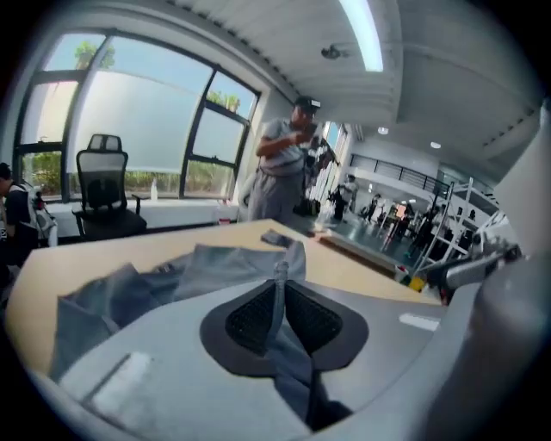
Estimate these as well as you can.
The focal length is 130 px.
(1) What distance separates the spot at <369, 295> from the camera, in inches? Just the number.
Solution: 12.7
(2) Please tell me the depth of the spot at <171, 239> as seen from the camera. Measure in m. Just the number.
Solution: 0.321
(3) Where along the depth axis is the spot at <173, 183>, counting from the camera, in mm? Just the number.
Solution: 1524
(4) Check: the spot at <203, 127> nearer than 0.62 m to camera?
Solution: No.
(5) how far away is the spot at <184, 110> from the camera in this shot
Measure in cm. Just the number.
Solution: 120.1
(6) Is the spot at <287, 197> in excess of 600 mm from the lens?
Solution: Yes.
